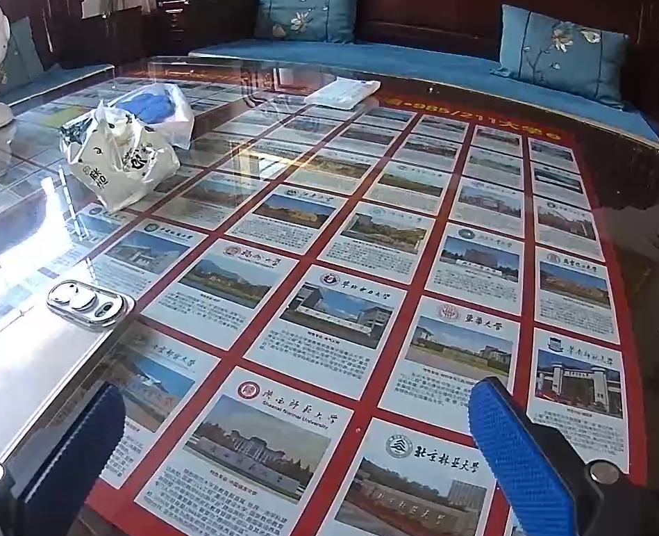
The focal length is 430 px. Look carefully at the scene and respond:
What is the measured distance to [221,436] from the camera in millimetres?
202

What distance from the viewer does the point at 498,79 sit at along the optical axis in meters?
1.28

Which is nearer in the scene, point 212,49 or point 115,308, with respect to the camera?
point 115,308

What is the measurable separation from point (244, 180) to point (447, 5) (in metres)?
1.57

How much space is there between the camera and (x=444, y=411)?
21.9 centimetres

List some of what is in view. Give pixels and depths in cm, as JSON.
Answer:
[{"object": "flat white packet", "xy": [341, 92], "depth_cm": 64.2}, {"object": "small silver tray", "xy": [84, 301], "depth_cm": 25.1}, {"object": "blue-cushioned wooden sofa", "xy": [434, 64], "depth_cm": 138.2}]

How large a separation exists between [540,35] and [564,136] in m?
0.99

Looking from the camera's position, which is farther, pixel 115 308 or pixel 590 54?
pixel 590 54

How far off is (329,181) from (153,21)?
5.389 feet

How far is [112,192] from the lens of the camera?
1.170ft

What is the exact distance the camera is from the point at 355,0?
1.60 m

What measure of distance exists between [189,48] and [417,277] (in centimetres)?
170.2

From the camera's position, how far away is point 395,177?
1.438 feet

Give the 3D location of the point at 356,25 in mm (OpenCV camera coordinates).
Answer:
(141, -1100, 1723)

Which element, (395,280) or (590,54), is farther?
(590,54)

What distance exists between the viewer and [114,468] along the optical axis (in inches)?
7.06

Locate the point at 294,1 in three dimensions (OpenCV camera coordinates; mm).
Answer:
(-141, -1209, 1671)

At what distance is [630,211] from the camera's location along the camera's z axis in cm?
41.7
